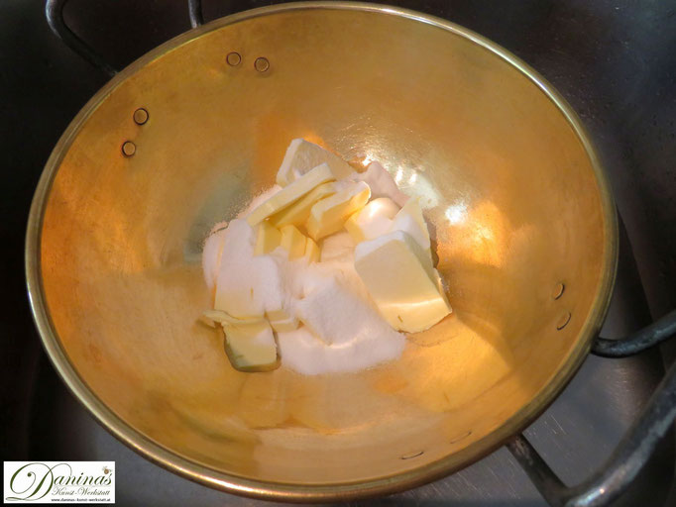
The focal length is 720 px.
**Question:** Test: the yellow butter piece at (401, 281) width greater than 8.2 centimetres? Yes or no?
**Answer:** no

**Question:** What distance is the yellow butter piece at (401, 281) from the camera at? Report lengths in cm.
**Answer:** 34.9

